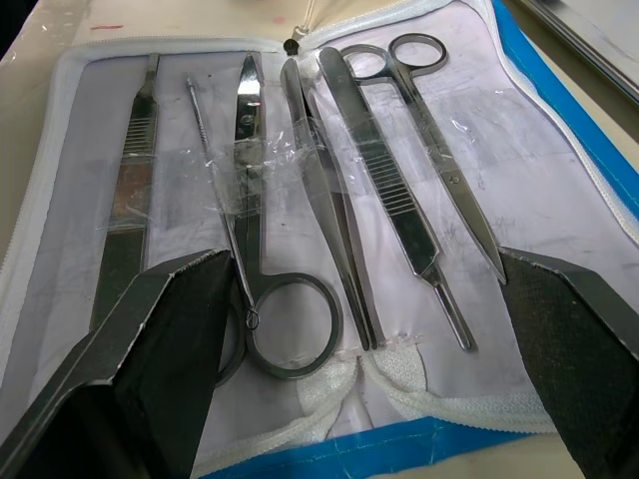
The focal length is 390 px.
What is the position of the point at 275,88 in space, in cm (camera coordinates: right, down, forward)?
(-1.6, -5.4, 14.3)

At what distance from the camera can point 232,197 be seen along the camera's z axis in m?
0.113

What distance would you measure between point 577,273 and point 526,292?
0.015 m

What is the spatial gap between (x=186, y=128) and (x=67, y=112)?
0.153ft

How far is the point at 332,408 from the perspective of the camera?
0.268 feet

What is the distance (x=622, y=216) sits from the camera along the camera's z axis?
4.07 inches

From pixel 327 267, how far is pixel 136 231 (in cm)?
5.4

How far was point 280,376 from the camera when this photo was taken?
8.5 centimetres

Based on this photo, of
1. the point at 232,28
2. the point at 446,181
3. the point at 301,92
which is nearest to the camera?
the point at 446,181

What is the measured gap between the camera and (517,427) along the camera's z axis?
76 mm

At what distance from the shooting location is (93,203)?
0.114 metres

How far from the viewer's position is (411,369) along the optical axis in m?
0.085

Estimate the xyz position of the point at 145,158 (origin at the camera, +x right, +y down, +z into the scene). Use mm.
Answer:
(-55, -25, 124)

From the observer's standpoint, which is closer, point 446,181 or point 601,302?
point 601,302

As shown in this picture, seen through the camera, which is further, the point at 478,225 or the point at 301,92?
the point at 301,92

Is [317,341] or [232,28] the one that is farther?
[232,28]

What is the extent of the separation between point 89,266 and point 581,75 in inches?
6.78

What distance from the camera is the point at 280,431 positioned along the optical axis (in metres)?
0.079

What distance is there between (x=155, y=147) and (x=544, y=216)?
11.8cm

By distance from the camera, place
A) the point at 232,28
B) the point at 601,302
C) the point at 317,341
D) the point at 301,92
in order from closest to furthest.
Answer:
the point at 601,302 < the point at 317,341 < the point at 301,92 < the point at 232,28

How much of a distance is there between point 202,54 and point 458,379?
149 millimetres

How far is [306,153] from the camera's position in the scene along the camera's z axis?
0.121m

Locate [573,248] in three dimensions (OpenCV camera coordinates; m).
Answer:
(0.065, 0.003, 0.100)
